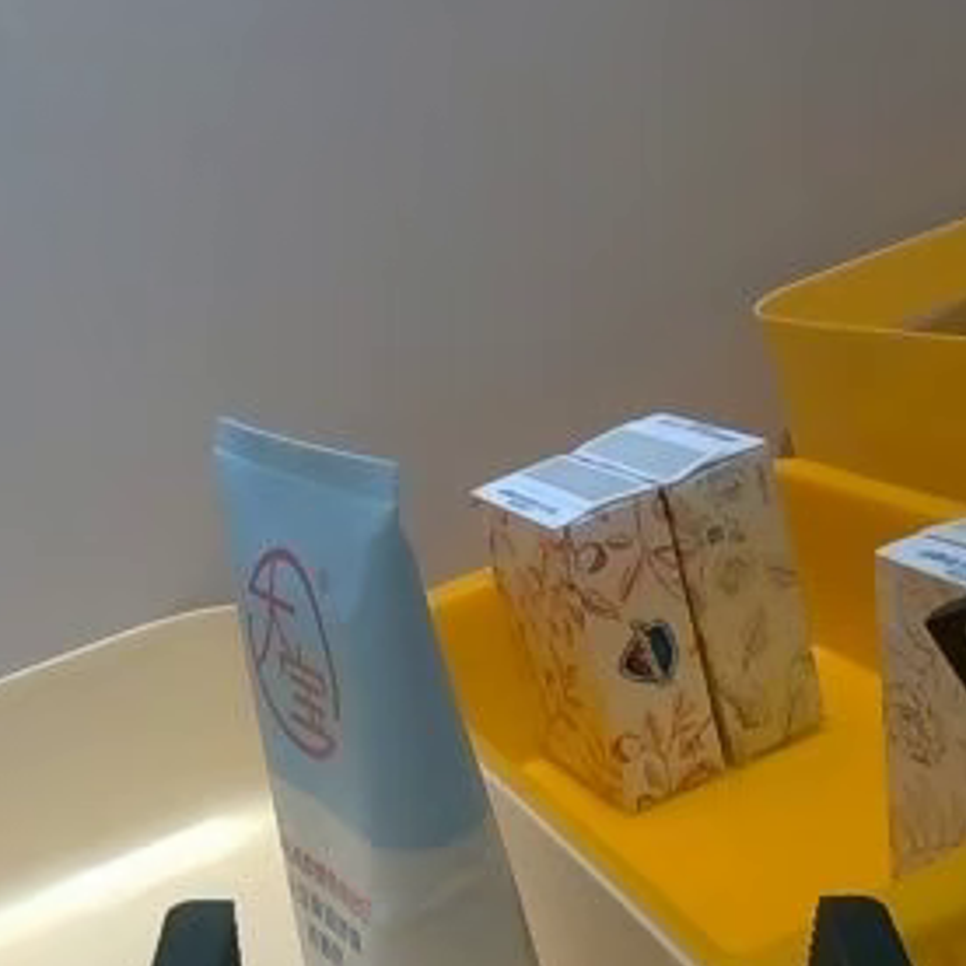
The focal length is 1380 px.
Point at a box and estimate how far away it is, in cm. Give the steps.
Location: (579, 530)
Edges: (558, 460), (650, 802)
Size in the image = sqrt((650 - 558)**2 + (802 - 460)**2) = 354 px
Physical size ~ 10.9 cm
Distance = focal length * physical size / size in the image = 1380 * 10.9 / 354 = 42.5 cm
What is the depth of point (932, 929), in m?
0.244
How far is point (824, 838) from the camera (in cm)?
39.5
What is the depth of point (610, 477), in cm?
41.0
